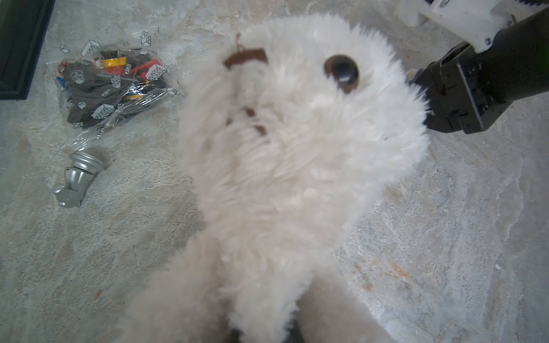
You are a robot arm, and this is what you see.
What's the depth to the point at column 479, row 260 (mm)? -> Estimated at 234 mm.
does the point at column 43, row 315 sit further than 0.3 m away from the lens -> No.
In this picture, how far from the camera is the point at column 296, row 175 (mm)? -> Roughly 62 mm.
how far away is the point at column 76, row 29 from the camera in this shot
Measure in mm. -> Roughly 268 mm from the viewpoint.
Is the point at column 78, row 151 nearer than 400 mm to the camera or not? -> Yes.
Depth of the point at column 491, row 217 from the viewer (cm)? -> Maybe 25.2 cm.
